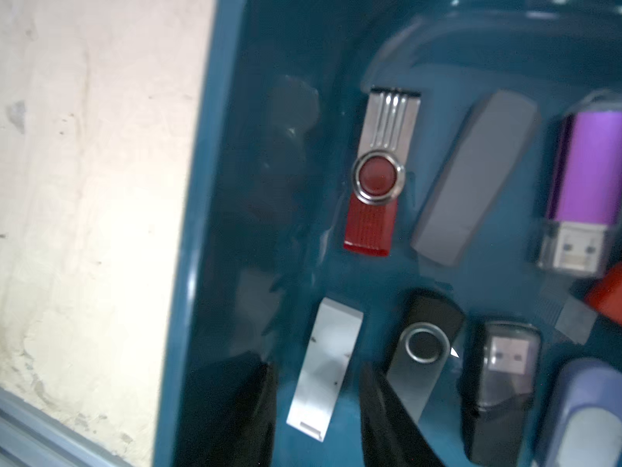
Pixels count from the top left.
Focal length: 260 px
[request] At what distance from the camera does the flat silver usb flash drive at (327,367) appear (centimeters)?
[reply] Approx. 11 cm
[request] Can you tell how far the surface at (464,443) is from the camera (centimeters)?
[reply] Approx. 11 cm
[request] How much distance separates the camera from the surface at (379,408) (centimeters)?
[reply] Approx. 7 cm
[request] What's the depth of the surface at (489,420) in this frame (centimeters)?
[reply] Approx. 10 cm
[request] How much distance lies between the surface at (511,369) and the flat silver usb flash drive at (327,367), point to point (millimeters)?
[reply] Approx. 69 mm
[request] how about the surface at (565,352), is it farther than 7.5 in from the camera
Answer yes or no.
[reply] No
